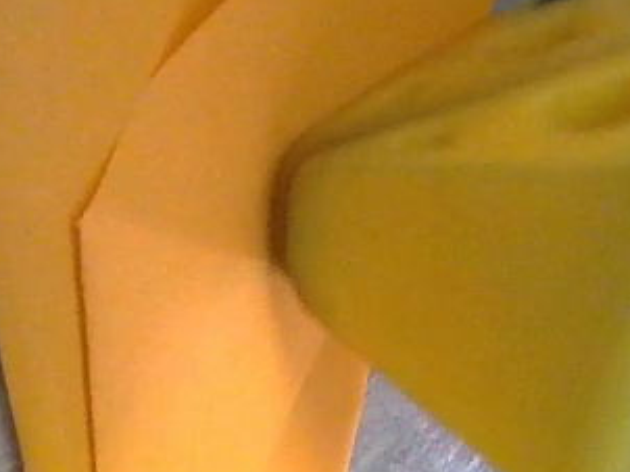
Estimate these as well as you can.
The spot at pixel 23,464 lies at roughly 6.5 cm from the camera.
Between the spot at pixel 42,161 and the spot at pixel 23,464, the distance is 2.6 cm.
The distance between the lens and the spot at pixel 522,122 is 7.0 cm.
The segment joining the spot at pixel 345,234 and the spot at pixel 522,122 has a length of 1.8 cm.
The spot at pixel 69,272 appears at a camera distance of 6.5 cm.
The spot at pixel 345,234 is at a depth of 7.6 cm.
